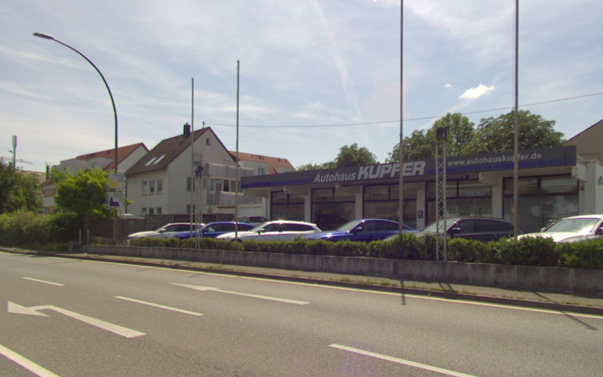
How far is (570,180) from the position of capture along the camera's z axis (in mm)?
20083

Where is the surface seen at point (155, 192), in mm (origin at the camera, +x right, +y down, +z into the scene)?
(-15295, 494, 49618)

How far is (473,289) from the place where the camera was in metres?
8.97

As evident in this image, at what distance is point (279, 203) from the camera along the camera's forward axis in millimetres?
32102

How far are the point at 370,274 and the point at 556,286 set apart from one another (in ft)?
14.5

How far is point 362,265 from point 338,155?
48.3 metres

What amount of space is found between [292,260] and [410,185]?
11.5m

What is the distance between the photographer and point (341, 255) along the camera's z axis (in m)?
12.7

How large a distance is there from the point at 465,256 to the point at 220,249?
9389 millimetres

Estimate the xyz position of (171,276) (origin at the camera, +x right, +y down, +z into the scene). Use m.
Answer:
(-3.75, 2.48, 13.55)

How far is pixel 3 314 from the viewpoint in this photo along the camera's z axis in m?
7.93

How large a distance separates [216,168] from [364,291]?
1699 inches

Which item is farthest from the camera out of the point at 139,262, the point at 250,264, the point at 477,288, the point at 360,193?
the point at 360,193

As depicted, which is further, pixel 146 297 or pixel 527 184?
pixel 527 184

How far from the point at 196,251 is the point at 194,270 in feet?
8.34

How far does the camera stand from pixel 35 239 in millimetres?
29822

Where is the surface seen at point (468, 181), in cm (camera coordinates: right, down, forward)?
(842, -34, 2323)

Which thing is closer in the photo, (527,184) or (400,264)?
(400,264)

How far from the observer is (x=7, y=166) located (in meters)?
53.6

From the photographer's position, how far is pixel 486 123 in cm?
4676

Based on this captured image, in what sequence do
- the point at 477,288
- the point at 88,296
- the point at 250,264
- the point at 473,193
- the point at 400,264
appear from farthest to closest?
the point at 473,193, the point at 250,264, the point at 400,264, the point at 88,296, the point at 477,288

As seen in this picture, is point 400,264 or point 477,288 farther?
point 400,264

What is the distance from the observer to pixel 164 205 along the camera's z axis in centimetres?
4792
